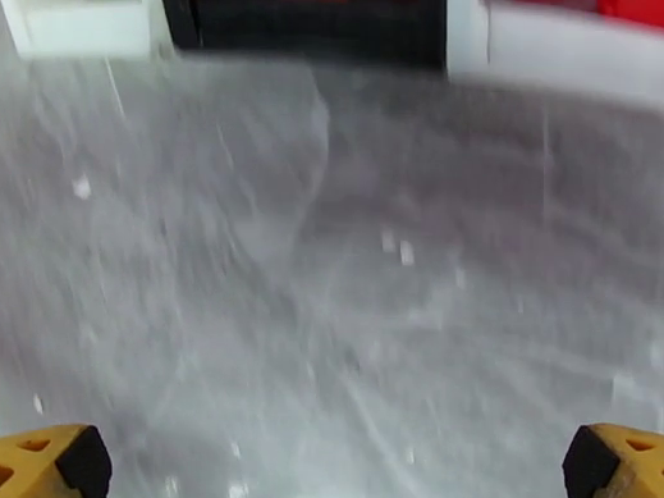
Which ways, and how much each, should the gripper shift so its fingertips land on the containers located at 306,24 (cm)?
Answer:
1.2 cm to the left; 5.2 cm up; 15.3 cm forward
